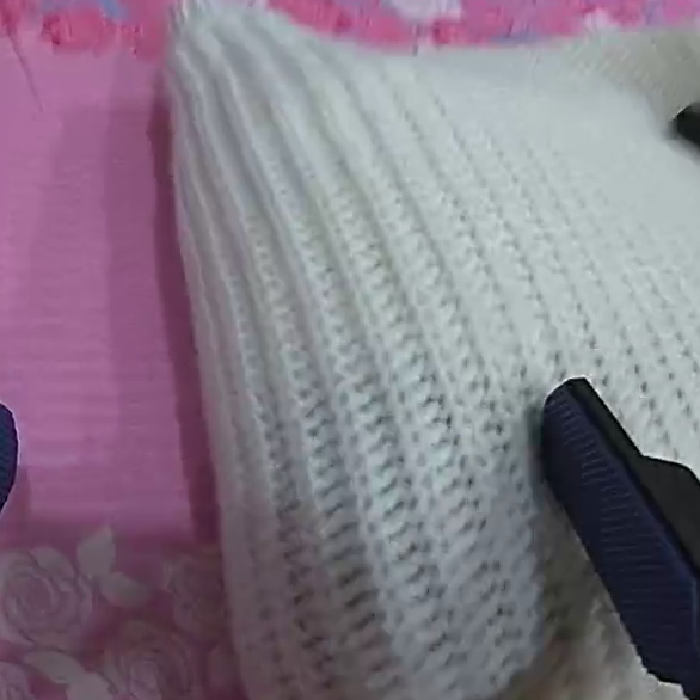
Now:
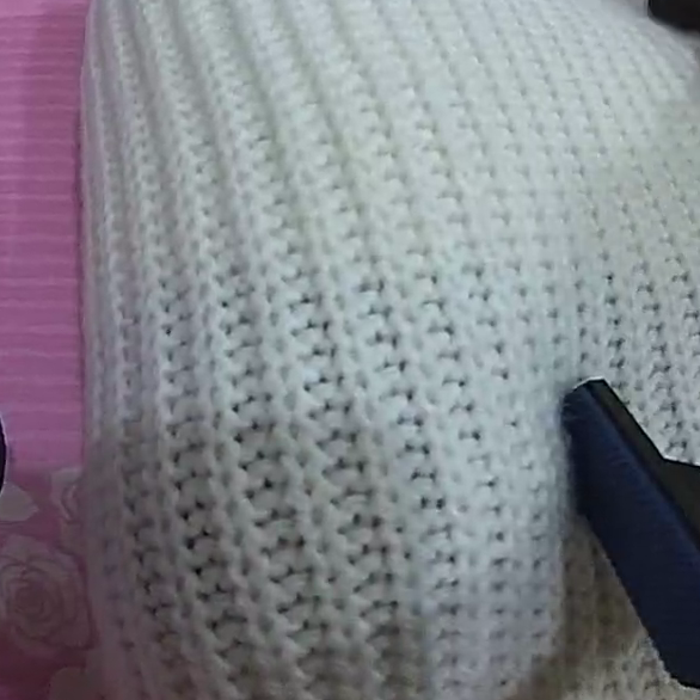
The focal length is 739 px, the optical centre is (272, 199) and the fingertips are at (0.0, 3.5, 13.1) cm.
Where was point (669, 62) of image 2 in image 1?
out of view
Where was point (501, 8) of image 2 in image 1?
[558, 146]
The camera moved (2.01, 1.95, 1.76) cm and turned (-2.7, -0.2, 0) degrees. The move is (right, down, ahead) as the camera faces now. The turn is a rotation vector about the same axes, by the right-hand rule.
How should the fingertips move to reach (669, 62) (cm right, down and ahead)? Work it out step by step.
Same point in image 1: out of view, so can't triangulate
Depth by eye ≈ 14.9 cm
Right of the camera ≈ 9.0 cm
Down from the camera ≈ -3.1 cm
From the fingertips = (right, down, depth) - fingertips = (9.0, -3.1, 14.9) - (0.0, 3.5, 13.1) = (9.0, -6.6, 1.8) cm
Would closing now pinch that exact spot? no
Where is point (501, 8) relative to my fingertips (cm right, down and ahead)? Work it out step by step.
Same point in image 1: (558, 146)
Lens distortion: large, but it mostly cancels out here
Without the rotation = (558, 146) rotated by (2.7, 0.2, 0) degrees = (562, 111)
Disparity in y = 111 - 8 = 103 px
Pixels from centre = 111 - 199 = -88 px
Depth = (focal length * move down - pixels from centre * move ahead) / disparity = (739 * 1.95 - (-88) * 1.76) / 103 = (1441.05 - (-154.88)) / 103 = 1595.93 / 103 = 15.5 cm
Right of the camera ≈ 5.1 cm
Down from the camera ≈ -4.2 cm
From the fingertips = (right, down, depth) - fingertips = (5.1, -4.2, 15.5) - (0.0, 3.5, 13.1) = (5.1, -7.7, 2.4) cm
Would closing now pinch that exact spot? no
